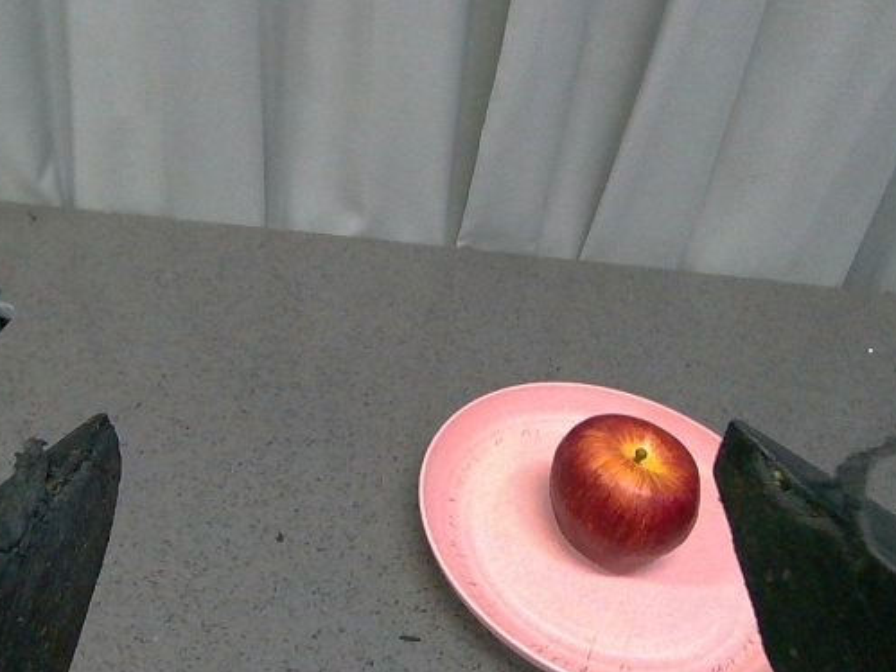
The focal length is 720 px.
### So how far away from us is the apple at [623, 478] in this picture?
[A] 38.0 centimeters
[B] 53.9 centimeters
[A]

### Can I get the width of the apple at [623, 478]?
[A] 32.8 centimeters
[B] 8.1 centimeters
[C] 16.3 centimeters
[B]

